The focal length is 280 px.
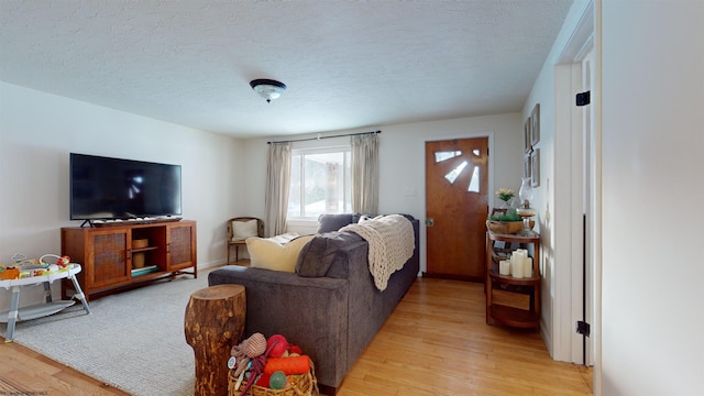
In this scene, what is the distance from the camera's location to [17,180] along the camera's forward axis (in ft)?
9.25

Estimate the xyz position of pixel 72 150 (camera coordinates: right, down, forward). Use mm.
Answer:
(-3159, -540, 3191)

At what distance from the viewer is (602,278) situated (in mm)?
1254

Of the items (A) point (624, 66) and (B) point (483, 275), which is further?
(B) point (483, 275)

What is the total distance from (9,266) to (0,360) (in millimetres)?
1164

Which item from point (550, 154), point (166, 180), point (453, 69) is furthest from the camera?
point (166, 180)

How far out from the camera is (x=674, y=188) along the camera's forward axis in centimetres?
80

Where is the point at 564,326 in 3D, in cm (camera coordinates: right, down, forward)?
(146, 88, 194)

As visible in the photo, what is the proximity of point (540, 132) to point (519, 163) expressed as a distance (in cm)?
142

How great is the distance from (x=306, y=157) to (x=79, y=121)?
292cm

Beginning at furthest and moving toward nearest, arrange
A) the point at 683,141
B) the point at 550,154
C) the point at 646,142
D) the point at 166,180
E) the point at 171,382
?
the point at 166,180 > the point at 550,154 > the point at 171,382 > the point at 646,142 > the point at 683,141

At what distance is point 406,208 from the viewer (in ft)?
13.9

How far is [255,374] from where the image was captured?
4.53 feet

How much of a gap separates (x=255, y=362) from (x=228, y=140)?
179 inches

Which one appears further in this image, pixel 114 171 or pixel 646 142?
pixel 114 171

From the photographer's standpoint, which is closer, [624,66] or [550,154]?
[624,66]

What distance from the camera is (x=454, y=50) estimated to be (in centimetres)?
215

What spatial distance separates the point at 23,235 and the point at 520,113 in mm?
5797

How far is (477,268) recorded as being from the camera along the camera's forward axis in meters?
3.88

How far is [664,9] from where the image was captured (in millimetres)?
818

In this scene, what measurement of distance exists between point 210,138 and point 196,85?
7.27ft

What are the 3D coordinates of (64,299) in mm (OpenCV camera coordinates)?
(-3127, 1106, 3074)

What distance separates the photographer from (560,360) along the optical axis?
77.0 inches
